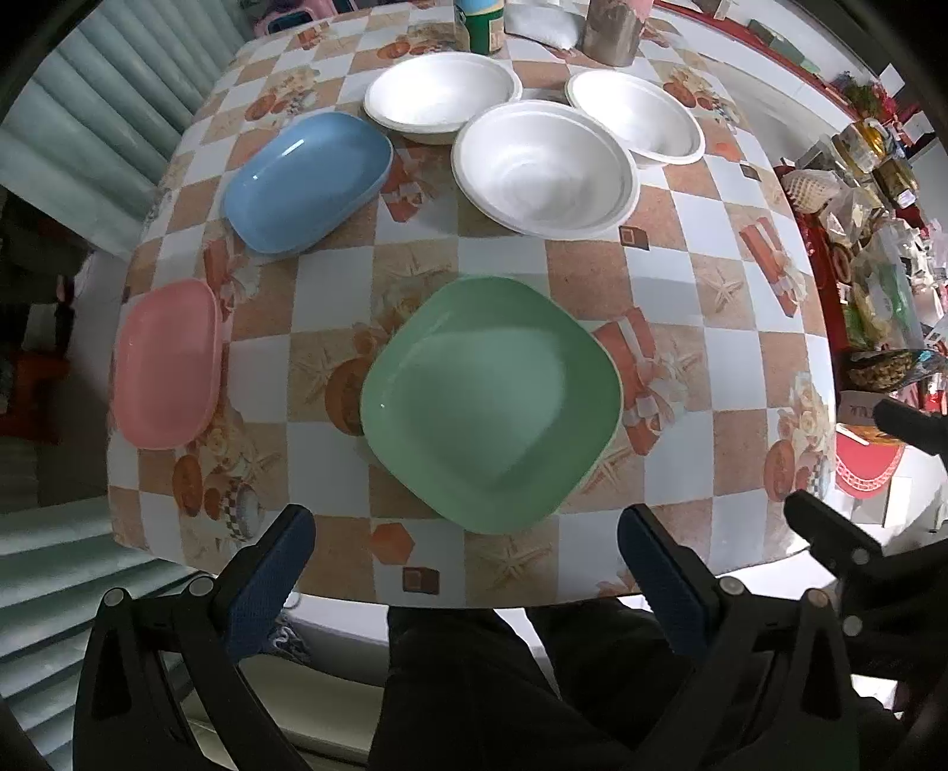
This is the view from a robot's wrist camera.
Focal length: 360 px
Would lifting the pink plate at column 169, row 344 straight up in the picture leave it on the right side of the image?
Answer:
No.
Which side, left or right, should the arm veer to avoid clipping the pink plate at column 169, row 344?
Answer:
Right.
